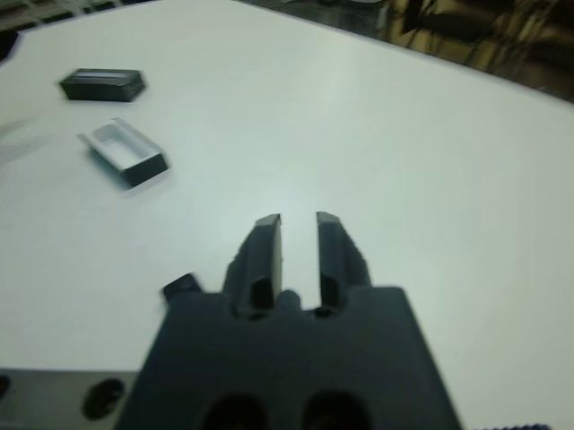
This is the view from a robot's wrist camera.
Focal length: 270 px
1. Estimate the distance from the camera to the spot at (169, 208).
0.268 metres
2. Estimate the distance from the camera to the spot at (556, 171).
0.312 metres
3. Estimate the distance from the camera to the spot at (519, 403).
0.168 metres
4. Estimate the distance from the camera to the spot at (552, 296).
0.214 metres
